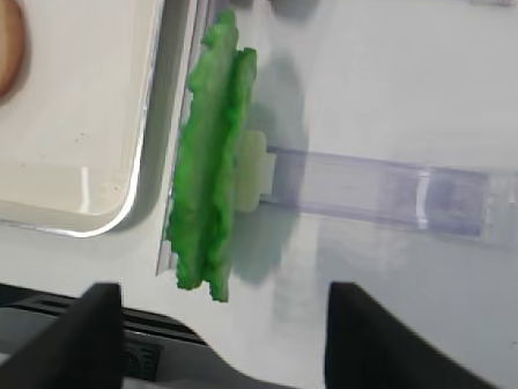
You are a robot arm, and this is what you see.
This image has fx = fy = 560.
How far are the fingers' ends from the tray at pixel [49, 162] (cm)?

My estimate: 24.0 centimeters.

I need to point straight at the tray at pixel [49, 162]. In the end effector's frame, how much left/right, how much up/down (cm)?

Go 10.2 centimeters left and 3.2 centimeters down.

